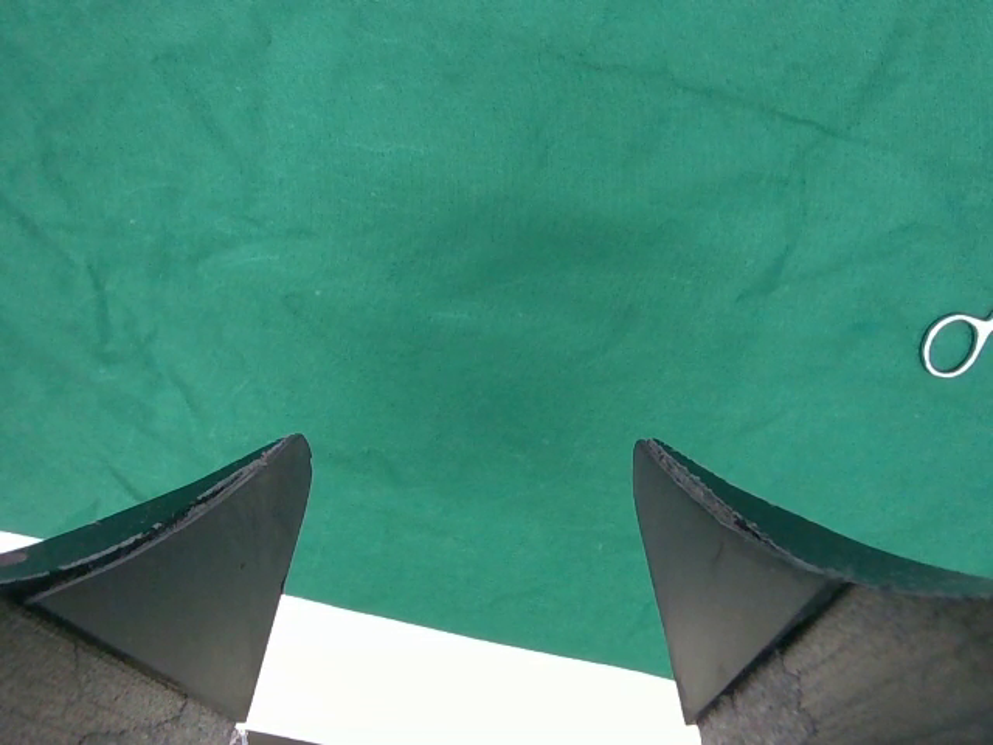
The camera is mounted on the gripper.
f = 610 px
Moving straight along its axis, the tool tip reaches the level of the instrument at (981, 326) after 12 centimeters.
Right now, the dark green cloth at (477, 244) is 15 centimeters from the gripper tips.
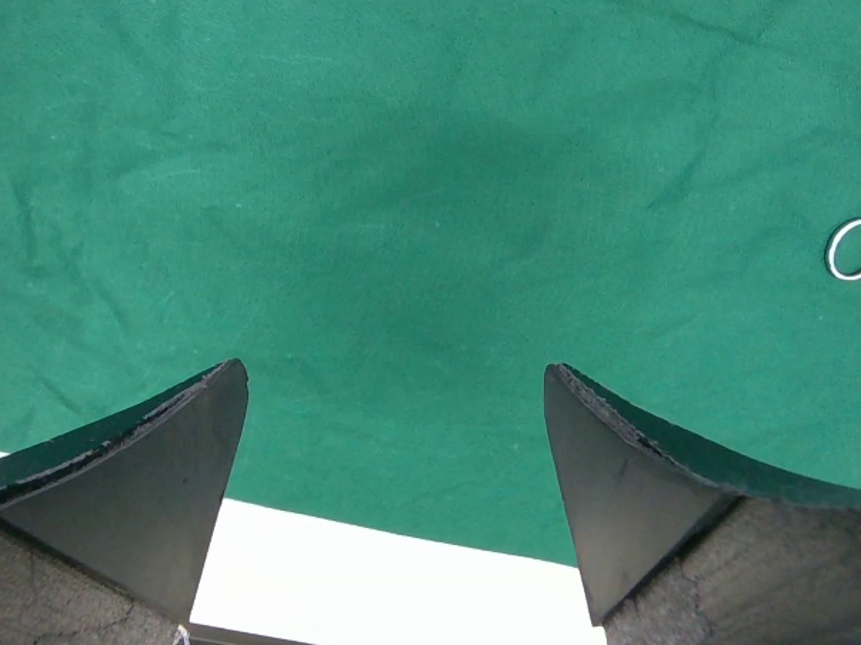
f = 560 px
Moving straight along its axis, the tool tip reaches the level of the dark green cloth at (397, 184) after 13 centimeters.
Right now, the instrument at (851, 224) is 26 centimeters from the gripper tips.
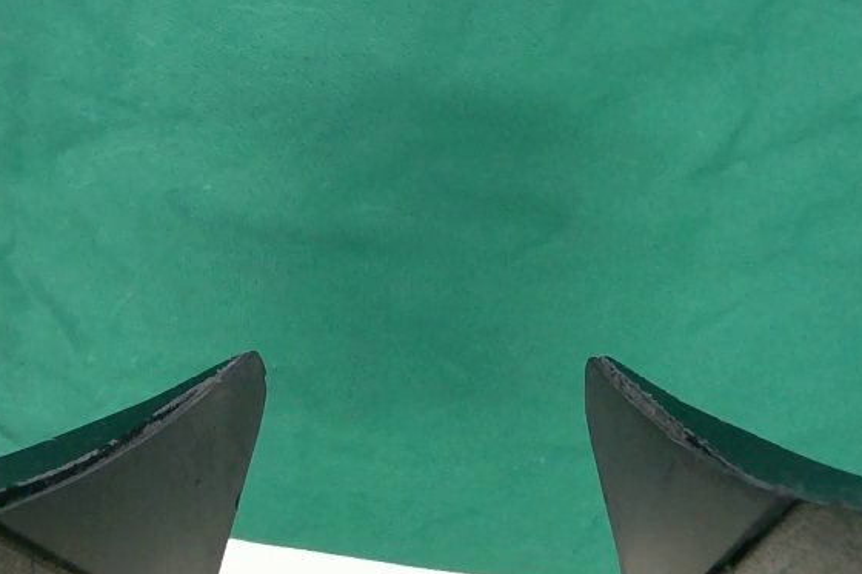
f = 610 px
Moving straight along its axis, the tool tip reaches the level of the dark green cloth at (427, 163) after 11 centimeters.
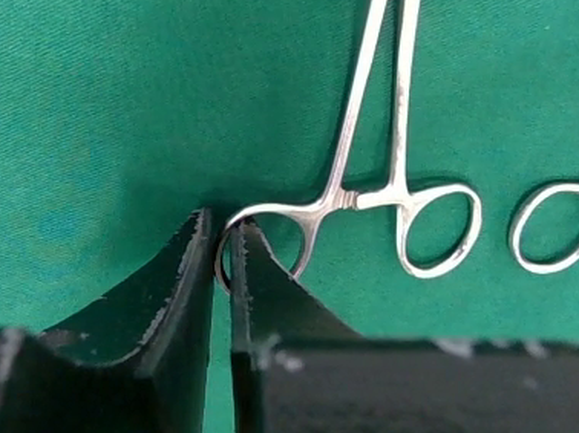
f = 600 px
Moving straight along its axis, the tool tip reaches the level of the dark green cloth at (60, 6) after 2 centimeters.
